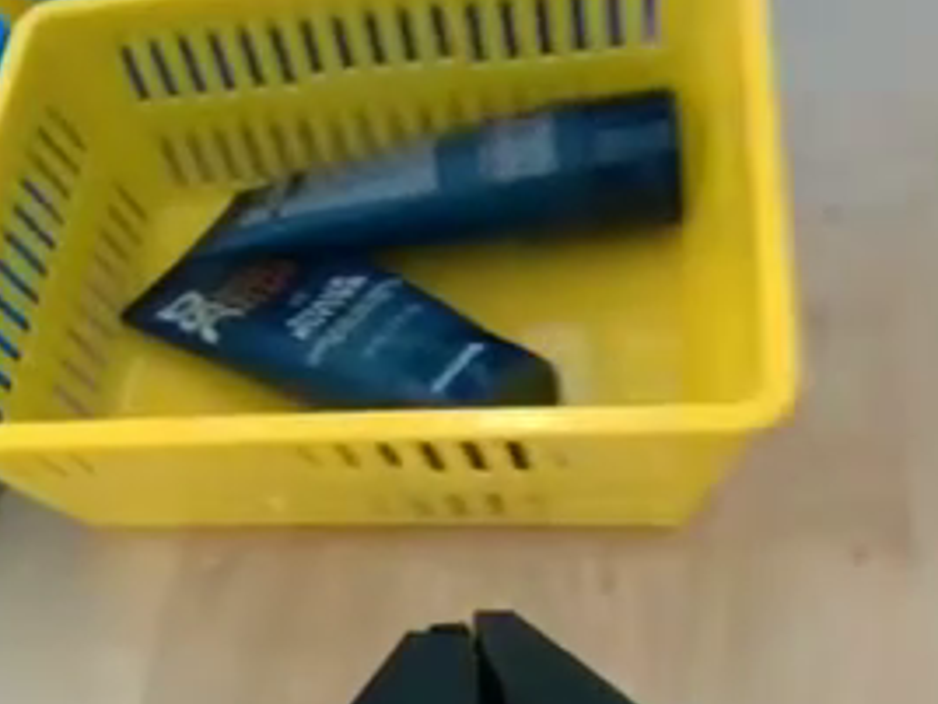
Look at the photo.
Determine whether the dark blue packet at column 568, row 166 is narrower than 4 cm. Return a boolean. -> True
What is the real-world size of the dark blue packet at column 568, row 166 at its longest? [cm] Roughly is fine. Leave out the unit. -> 10
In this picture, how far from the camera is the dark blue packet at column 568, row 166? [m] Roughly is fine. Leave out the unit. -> 0.23
